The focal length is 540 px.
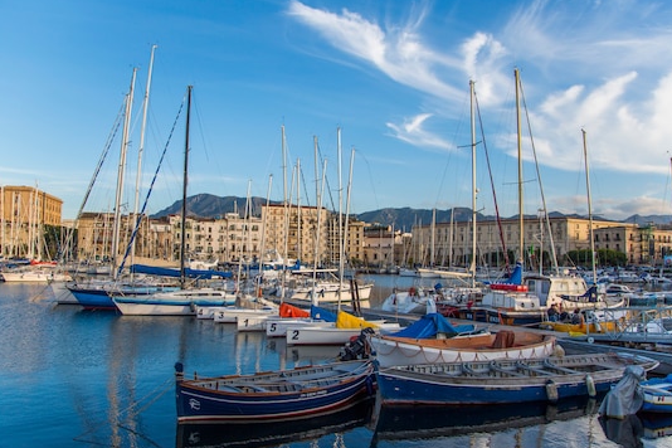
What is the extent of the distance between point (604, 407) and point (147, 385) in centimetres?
1640

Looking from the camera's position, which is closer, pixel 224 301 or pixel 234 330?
pixel 234 330

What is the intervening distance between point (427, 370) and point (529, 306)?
56.4 feet

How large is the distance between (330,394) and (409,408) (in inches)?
116

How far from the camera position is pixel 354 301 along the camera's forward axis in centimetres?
3630

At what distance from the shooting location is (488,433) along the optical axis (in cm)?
1628

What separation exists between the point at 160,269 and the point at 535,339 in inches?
1361

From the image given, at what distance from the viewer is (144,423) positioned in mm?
16084

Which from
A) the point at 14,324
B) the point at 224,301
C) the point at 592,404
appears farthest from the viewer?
the point at 224,301

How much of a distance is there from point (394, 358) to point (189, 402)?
27.2 feet

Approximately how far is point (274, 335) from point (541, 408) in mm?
17524

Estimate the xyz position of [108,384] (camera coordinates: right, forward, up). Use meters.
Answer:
(-8.84, 20.65, -6.25)

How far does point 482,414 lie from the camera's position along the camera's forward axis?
18.0m

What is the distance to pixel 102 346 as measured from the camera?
93.4 ft

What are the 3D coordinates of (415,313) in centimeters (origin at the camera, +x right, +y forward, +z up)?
(598, 4033, -677)

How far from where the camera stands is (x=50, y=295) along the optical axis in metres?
57.7

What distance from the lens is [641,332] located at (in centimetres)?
2591

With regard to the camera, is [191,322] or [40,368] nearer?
[40,368]

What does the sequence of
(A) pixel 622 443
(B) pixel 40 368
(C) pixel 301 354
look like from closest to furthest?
(A) pixel 622 443, (B) pixel 40 368, (C) pixel 301 354

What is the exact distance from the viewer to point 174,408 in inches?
696

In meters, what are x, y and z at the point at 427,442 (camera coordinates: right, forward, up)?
(2.62, 15.41, -6.29)

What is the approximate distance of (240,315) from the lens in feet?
116

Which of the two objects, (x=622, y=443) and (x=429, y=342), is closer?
(x=622, y=443)
